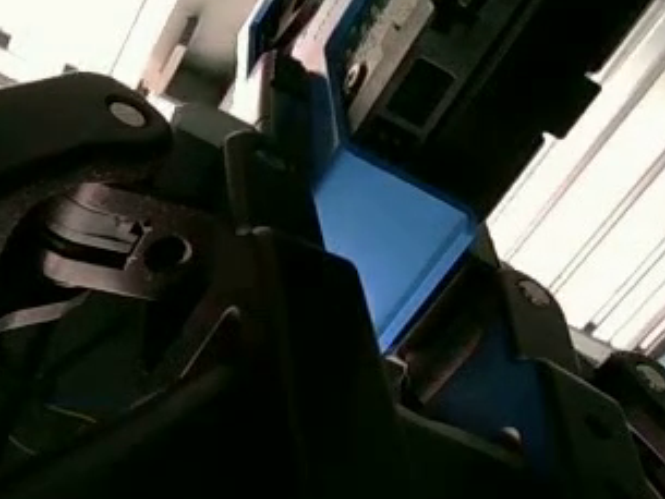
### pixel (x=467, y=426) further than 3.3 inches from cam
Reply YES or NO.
YES.

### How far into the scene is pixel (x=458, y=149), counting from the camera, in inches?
The distance from the camera to pixel (x=458, y=149) comes out to 5 inches.

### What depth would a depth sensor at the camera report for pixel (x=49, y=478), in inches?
In this image, the depth of pixel (x=49, y=478) is roughly 3 inches.

